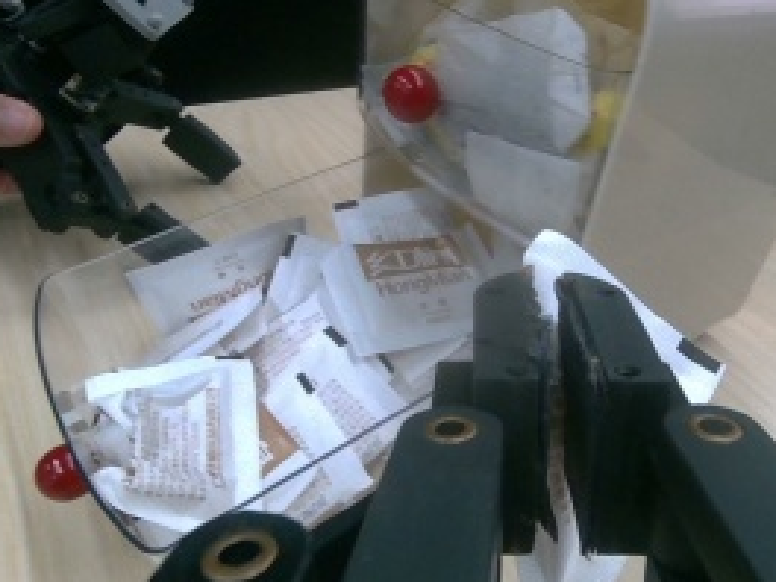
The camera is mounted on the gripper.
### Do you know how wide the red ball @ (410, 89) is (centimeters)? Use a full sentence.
The real width of the red ball @ (410, 89) is roughly 1.7 centimeters.

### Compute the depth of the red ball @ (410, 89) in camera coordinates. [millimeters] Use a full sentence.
Relative to the camera, the red ball @ (410, 89) sits at a depth of 190 millimeters.

